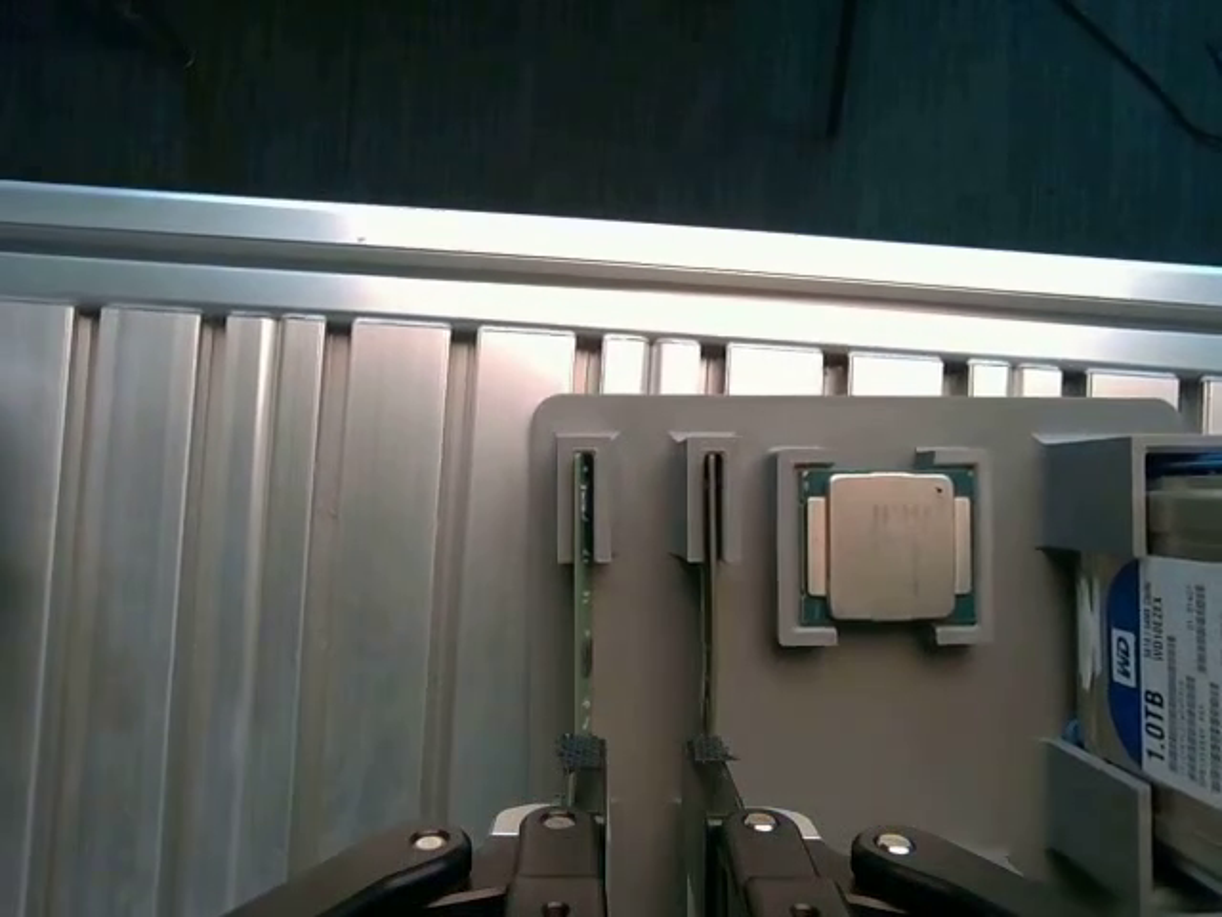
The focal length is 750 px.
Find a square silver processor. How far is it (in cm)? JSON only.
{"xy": [888, 516], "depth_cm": 22.0}
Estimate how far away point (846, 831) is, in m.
0.230
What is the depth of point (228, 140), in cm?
107.3
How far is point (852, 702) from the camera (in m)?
0.231
